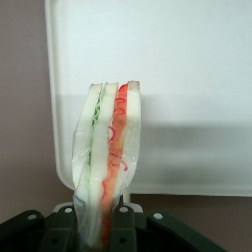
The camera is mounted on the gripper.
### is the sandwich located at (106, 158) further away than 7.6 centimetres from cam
Yes.

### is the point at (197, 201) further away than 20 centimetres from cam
Yes.

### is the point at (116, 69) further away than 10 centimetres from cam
Yes.

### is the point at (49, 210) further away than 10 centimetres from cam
Yes.

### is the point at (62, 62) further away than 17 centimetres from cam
Yes.

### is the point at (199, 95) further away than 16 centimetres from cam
Yes.

